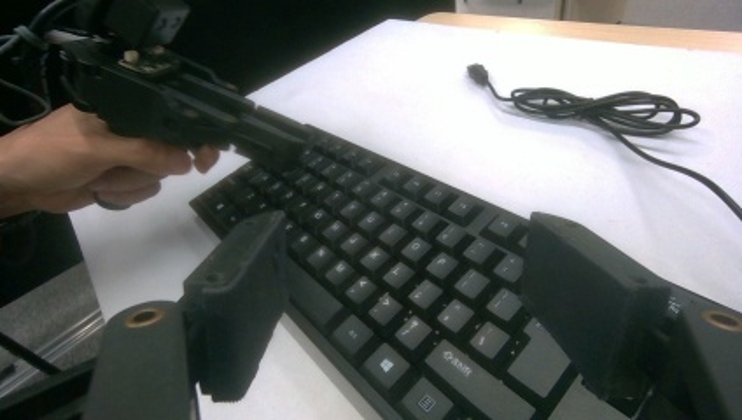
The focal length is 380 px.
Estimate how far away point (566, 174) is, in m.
0.26
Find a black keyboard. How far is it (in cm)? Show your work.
Position in the image: (405, 249)
Edges: (341, 370), (513, 216)
Size in the image = √((513 - 341)² + (370 - 216)²) = 231 px
Physical size ≈ 12.2 cm
Distance from the camera = focal length × physical size / size in the image = 380 × 12.2 / 231 = 20.1 cm
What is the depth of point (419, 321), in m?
0.18
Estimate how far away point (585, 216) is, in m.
0.23
